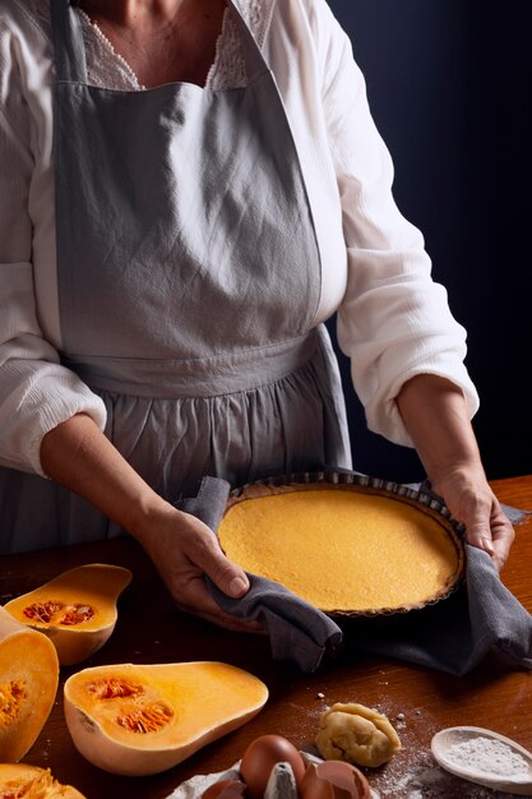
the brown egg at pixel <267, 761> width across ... 0.05 m
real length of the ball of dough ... 0.07 m
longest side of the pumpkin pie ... 0.26 m
